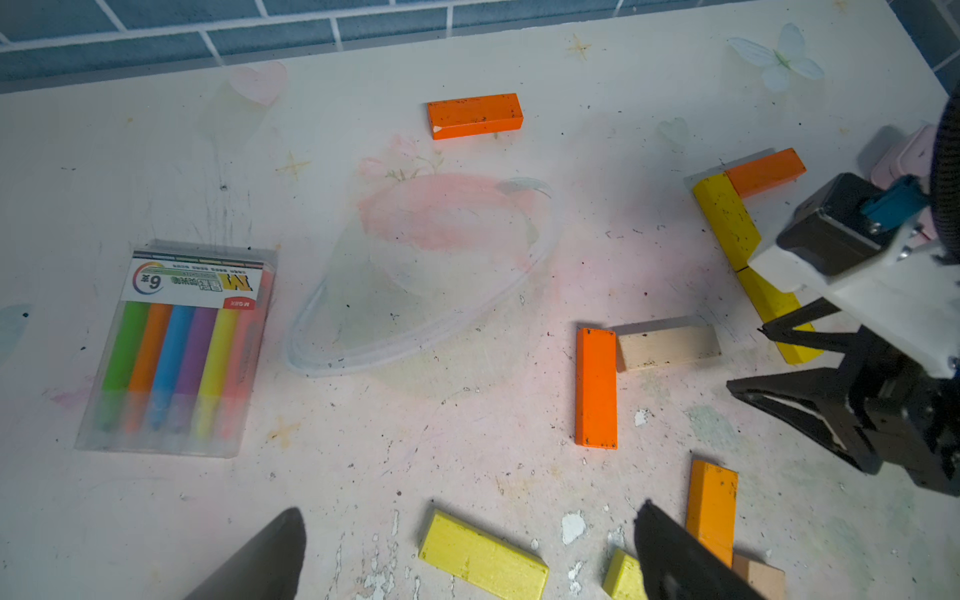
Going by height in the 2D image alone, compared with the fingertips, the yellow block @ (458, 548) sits lower.
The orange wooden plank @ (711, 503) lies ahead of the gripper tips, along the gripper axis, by 10.7 centimeters.
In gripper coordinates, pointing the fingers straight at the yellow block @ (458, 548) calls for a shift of 0.9 centimeters to the left and 15.3 centimeters down.
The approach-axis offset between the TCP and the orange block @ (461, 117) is 30.4 centimeters.
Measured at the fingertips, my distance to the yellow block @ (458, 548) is 17.2 centimeters.
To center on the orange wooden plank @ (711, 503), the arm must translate right.
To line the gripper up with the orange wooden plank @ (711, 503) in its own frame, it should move 18.4 centimeters to the right and 14.6 centimeters down.
